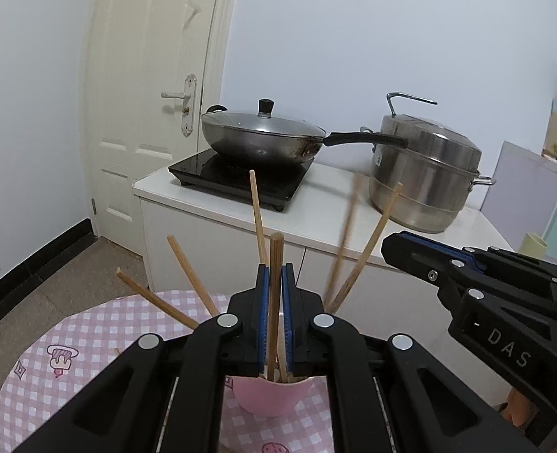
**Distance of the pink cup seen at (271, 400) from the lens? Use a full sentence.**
The camera is separated from the pink cup seen at (271, 400) by 19.4 cm.

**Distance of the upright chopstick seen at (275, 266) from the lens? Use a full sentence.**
The camera is separated from the upright chopstick seen at (275, 266) by 12.7 cm.

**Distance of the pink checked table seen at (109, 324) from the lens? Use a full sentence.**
The camera is separated from the pink checked table seen at (109, 324) by 28.1 cm.

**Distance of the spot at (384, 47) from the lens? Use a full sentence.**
The camera is separated from the spot at (384, 47) by 62.2 cm.

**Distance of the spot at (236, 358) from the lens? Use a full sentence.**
The camera is separated from the spot at (236, 358) by 7.1 cm.

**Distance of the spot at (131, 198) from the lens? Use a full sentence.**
The camera is separated from the spot at (131, 198) by 120.1 cm.

